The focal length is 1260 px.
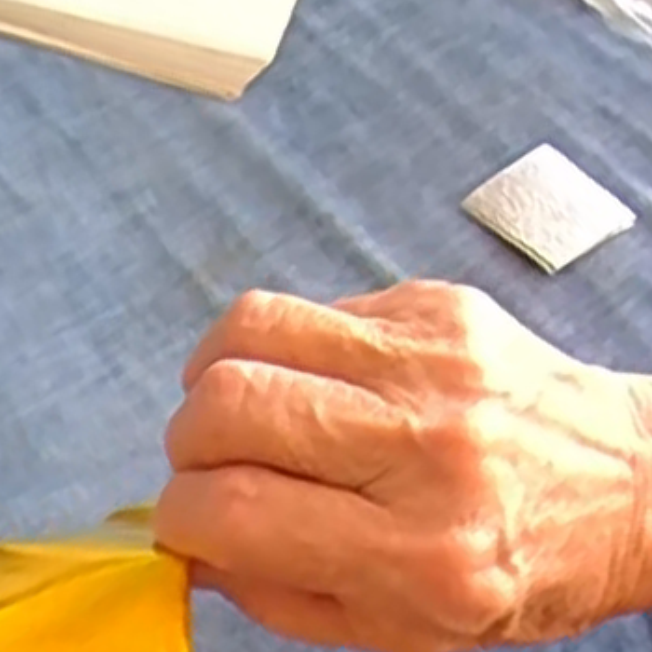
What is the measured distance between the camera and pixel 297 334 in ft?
0.864

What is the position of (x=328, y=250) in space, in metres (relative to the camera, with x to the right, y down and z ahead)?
(0.001, -0.026, 0.428)

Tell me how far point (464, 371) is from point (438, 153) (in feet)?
0.694

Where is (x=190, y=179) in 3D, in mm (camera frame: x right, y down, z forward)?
(-48, -52, 442)

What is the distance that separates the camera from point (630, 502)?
0.284 meters

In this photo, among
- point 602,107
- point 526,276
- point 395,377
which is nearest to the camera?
point 395,377

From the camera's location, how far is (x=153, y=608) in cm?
25.9

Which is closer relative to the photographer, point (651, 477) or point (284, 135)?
point (651, 477)

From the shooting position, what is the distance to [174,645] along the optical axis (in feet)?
0.832

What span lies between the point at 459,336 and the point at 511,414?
19mm

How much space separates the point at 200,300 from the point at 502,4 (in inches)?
7.85

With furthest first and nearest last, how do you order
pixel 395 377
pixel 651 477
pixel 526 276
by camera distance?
pixel 526 276 > pixel 651 477 > pixel 395 377

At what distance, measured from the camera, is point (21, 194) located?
0.428 meters

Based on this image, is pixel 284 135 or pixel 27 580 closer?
pixel 27 580

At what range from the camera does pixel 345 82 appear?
0.478m

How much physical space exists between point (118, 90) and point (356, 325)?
0.231m

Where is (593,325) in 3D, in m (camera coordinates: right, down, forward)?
(0.086, -0.001, 0.415)

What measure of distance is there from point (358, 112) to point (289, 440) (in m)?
0.240

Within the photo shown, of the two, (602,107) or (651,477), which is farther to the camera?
(602,107)

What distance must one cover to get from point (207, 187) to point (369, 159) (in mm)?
60

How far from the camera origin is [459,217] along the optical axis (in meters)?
0.439

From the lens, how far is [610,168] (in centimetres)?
45.9

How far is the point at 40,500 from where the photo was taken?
1.177 ft
